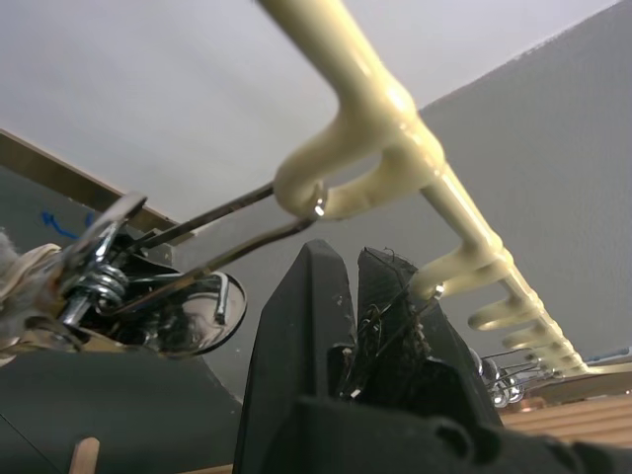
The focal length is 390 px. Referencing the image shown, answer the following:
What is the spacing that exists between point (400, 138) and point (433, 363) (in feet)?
0.12

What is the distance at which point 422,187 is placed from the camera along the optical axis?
0.218 feet

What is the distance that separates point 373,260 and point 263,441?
4.7cm

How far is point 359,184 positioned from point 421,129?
0.01 metres

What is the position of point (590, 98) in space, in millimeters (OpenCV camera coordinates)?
(427, -214, 589)

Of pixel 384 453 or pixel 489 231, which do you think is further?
pixel 489 231

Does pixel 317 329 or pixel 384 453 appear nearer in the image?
pixel 384 453

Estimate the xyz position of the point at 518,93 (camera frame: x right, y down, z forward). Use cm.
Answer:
(34.8, -24.3, 64.9)

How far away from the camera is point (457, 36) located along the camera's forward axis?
654mm

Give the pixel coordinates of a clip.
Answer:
(95, 260)

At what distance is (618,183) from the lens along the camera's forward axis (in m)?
0.54

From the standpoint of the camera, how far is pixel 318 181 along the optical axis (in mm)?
71

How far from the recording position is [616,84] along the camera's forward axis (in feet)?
1.87

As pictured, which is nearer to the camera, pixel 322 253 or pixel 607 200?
pixel 322 253

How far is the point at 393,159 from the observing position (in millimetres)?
63

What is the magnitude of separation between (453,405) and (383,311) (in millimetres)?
21

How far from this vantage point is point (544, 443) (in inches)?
2.03

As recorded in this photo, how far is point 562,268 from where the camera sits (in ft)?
1.81
